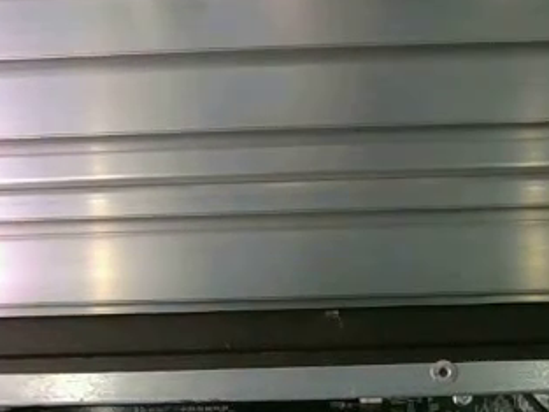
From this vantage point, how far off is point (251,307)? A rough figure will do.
around 32 centimeters

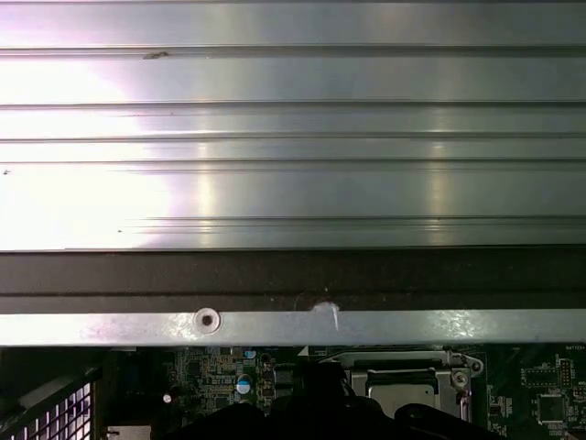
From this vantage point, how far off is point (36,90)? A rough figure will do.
around 24 centimeters

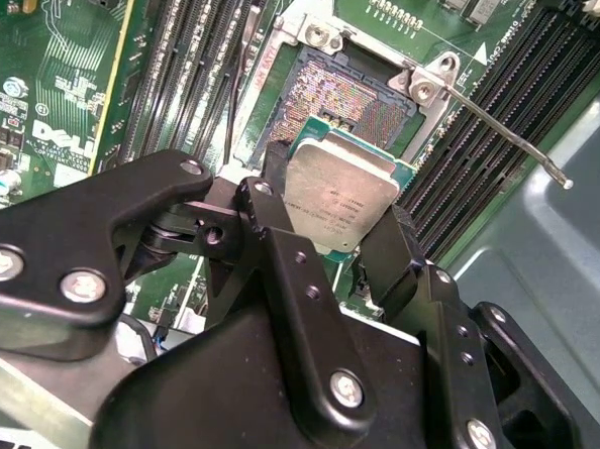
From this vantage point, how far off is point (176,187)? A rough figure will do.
around 10 centimeters

